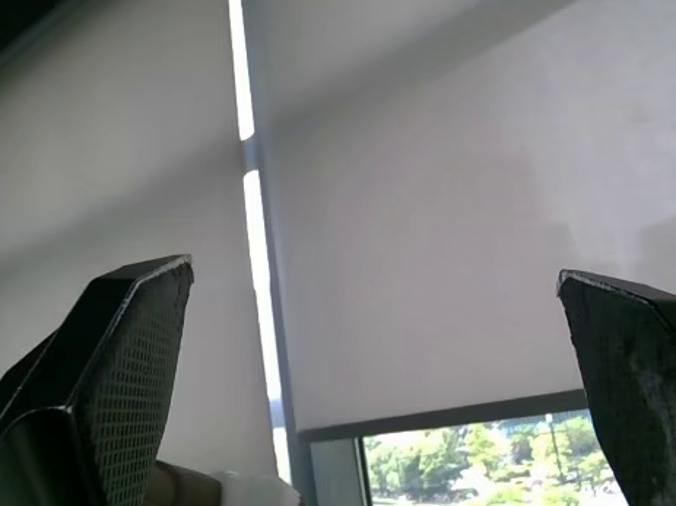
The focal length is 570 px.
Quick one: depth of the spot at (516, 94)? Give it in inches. 36 inches.
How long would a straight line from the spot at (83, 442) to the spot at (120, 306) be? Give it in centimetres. 2 centimetres.
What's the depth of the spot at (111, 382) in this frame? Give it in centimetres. 7 centimetres.
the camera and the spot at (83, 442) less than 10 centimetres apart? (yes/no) Yes.
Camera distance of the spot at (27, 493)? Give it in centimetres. 6 centimetres.
